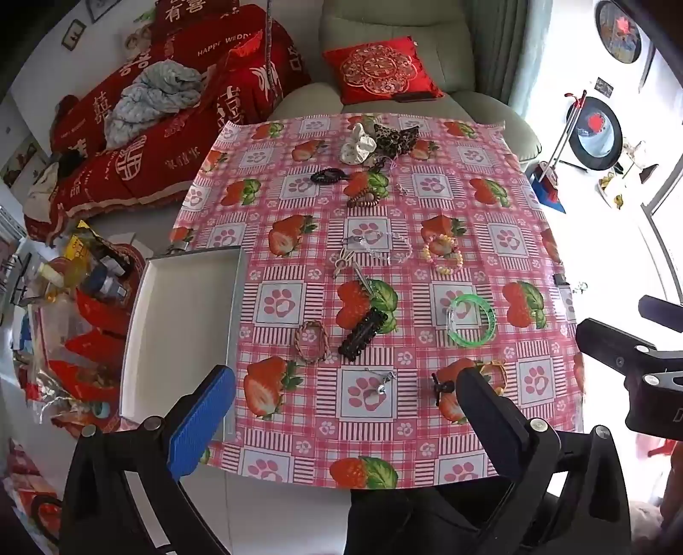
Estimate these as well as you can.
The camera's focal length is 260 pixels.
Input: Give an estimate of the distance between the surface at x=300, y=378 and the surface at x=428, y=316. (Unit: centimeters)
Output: 19.2 cm
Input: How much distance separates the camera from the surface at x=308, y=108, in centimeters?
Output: 75.2 cm
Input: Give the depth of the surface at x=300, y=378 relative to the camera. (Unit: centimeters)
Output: 32.7 cm
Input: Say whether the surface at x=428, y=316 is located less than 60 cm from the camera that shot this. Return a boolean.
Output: true
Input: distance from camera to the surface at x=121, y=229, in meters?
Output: 1.230 m
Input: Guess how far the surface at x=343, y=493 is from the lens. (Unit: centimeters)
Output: 70.0 cm
